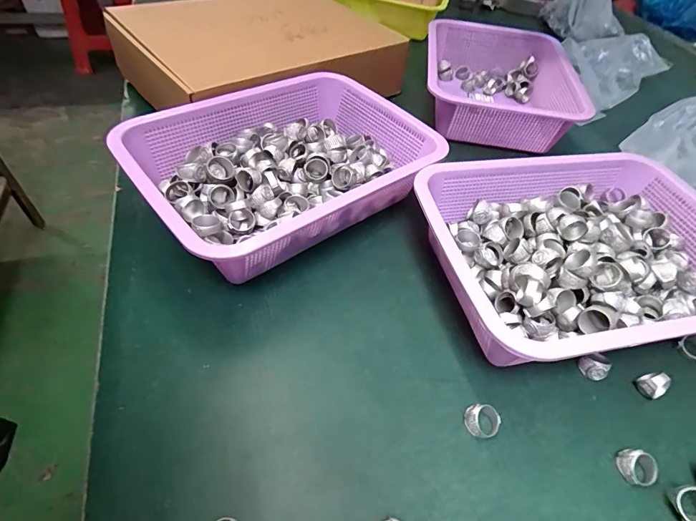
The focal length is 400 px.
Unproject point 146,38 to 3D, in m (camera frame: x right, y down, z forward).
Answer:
(-0.302, -0.333, 0.601)

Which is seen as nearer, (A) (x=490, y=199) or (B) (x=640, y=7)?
(A) (x=490, y=199)

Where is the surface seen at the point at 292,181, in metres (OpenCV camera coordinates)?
(-0.061, -0.087, 0.442)

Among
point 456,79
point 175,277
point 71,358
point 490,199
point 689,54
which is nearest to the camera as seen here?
point 175,277

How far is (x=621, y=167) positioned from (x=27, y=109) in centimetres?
189.7

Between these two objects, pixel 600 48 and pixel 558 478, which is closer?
pixel 558 478

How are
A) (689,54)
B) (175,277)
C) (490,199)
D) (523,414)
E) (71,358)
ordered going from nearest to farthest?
(523,414) → (175,277) → (490,199) → (689,54) → (71,358)

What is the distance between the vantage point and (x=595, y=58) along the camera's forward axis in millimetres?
769

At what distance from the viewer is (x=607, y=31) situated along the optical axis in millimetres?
861

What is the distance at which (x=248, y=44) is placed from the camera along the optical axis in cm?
67.1

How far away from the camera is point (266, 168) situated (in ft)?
1.387

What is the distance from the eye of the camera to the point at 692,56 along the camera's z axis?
0.947 m

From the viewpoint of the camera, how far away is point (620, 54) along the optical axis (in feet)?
2.451

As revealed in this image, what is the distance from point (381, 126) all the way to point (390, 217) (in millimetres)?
119

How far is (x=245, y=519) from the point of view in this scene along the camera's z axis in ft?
0.856

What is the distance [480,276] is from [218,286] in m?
0.253

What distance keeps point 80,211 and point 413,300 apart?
49.43 inches

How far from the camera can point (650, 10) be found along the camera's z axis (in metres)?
1.385

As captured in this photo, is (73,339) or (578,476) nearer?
(578,476)

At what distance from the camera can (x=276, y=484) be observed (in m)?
0.275

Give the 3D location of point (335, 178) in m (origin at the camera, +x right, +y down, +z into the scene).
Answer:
(-0.014, -0.089, 0.436)

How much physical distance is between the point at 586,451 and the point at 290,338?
0.836ft

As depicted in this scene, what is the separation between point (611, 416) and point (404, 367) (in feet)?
0.578
